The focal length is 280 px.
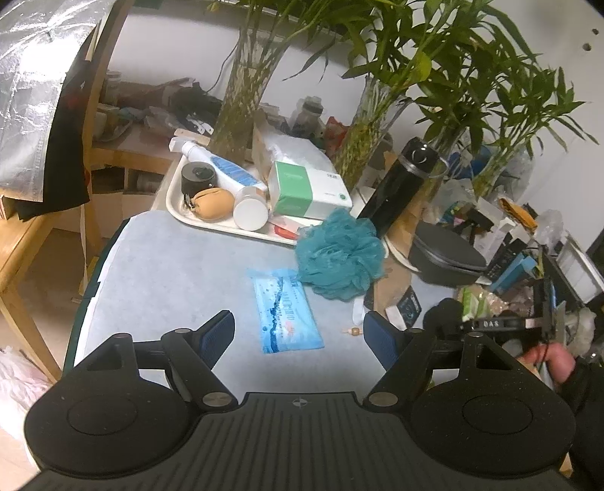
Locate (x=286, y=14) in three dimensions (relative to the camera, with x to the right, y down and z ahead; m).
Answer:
(-0.023, -0.376, 0.341)

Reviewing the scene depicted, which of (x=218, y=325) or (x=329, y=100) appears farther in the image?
(x=329, y=100)

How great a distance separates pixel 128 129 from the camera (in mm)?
669

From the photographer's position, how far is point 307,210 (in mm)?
456

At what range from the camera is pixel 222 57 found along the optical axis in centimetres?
79.9

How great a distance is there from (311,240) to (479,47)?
0.553m

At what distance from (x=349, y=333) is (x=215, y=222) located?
25.9 cm

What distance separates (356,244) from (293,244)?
0.111m

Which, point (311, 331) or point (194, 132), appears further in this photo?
point (194, 132)

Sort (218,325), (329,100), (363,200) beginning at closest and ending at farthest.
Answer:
(218,325)
(363,200)
(329,100)

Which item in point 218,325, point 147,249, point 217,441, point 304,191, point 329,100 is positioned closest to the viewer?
point 217,441

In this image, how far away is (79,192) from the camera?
408mm

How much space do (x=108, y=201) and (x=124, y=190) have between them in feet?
0.209

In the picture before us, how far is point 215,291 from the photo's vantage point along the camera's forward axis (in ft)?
1.106

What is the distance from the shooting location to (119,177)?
2.283ft

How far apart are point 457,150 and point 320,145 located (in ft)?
2.297

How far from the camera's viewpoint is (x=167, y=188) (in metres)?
0.434

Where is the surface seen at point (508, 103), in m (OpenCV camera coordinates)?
(0.546, -0.379, 0.519)

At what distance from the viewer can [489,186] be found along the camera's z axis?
2.296 ft

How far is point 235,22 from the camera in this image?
2.363 ft

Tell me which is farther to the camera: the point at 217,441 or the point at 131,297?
the point at 131,297

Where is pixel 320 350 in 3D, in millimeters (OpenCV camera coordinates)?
(24, 132, 338)

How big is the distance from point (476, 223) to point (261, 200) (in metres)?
0.588
